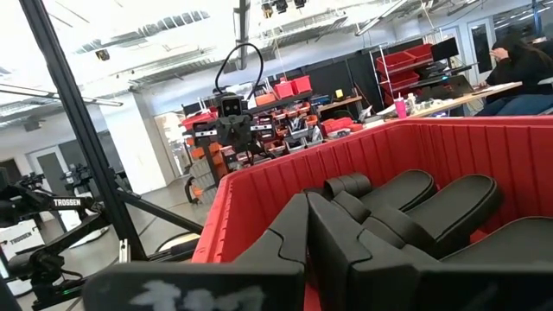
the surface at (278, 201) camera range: 61.3 cm
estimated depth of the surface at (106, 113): 543.7 cm
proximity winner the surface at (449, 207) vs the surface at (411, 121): the surface at (449, 207)
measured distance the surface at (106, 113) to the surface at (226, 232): 615.7 cm
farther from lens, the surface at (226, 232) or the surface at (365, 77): the surface at (365, 77)
